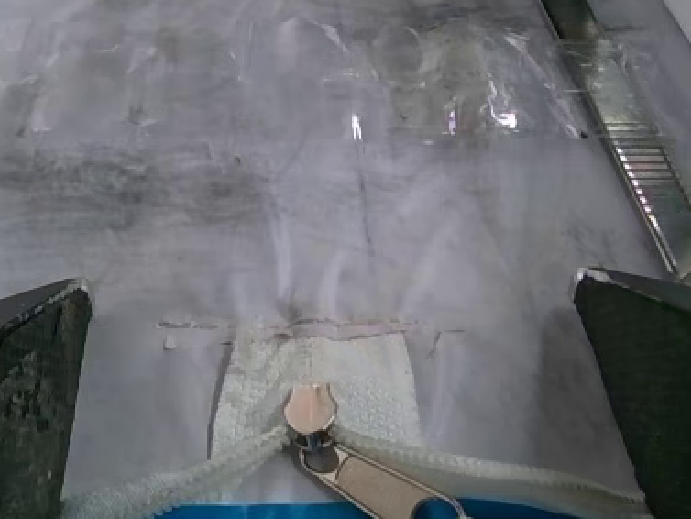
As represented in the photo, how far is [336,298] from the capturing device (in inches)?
4.14

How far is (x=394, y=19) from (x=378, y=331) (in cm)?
7.9

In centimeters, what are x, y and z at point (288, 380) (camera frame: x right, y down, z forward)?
(-0.8, 1.6, 9.6)

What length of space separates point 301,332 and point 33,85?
72 millimetres

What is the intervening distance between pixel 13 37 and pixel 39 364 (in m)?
0.089

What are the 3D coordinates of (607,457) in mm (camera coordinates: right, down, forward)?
(31, 24, 92)

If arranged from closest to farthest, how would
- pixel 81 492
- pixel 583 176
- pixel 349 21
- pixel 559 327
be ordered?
1. pixel 81 492
2. pixel 559 327
3. pixel 583 176
4. pixel 349 21

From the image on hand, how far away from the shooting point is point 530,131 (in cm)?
13.1

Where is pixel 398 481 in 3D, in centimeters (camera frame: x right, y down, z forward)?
(0.6, 2.6, 8.8)

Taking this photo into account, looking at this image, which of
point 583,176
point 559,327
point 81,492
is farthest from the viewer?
point 583,176

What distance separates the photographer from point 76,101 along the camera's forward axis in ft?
0.413

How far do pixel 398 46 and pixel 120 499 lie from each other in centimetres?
10.1

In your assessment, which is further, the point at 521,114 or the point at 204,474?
the point at 521,114

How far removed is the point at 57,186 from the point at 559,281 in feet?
0.260

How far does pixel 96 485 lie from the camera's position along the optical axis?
83 mm

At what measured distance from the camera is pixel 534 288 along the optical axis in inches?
4.29

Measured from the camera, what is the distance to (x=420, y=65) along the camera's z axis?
14.2cm

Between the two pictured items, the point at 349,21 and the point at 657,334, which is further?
the point at 349,21

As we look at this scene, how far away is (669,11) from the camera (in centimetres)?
16.0

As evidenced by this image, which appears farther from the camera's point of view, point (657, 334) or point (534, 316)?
point (534, 316)

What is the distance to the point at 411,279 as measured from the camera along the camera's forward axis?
0.108 metres

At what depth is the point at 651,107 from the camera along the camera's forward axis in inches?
5.45

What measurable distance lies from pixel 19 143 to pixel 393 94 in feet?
0.222
